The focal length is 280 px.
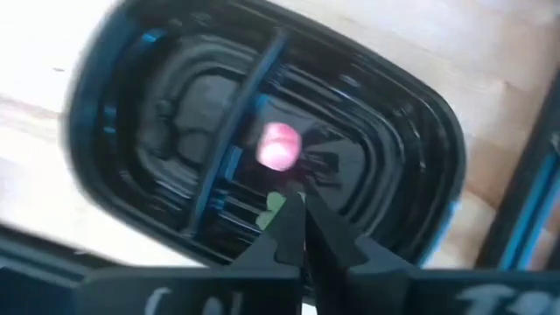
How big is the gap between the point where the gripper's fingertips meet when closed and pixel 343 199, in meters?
0.109

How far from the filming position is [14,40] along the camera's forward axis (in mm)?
204

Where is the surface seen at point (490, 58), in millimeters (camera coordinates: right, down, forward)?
(158, -73, 210)

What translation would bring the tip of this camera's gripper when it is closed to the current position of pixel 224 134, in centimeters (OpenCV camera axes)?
(-4.4, -3.2, 6.5)

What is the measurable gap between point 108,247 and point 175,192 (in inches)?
2.72

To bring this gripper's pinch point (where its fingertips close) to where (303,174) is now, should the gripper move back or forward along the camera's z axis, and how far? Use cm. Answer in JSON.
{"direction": "forward", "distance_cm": 10.1}

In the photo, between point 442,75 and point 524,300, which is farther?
point 442,75

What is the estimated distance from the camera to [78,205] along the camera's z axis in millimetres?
209

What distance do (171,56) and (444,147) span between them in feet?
0.619

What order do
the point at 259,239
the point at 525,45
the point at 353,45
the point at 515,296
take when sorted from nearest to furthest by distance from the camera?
the point at 515,296
the point at 259,239
the point at 353,45
the point at 525,45

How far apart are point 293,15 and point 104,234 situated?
20.2 centimetres

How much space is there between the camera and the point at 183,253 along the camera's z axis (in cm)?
16.7

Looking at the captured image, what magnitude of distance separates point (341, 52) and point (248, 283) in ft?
0.509

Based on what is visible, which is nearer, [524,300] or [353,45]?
[524,300]

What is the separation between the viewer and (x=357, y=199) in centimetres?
21.0

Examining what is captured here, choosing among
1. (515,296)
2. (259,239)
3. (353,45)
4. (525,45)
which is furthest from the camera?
(525,45)

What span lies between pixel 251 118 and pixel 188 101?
0.157 ft

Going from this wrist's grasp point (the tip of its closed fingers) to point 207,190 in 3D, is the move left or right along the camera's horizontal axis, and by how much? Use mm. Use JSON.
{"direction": "left", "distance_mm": 55}

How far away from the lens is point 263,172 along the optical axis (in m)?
0.209

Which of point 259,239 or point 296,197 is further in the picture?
point 296,197

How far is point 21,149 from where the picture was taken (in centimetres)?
20.7

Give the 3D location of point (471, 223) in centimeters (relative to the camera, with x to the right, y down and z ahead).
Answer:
(14.7, 5.2, 21.6)

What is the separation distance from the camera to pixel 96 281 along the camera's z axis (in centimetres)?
3.4

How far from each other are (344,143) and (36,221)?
0.772 ft

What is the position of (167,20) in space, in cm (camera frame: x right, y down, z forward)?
(-6.7, -8.2, 17.1)

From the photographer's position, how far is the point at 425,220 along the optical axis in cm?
18.3

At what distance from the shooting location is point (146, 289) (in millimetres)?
34
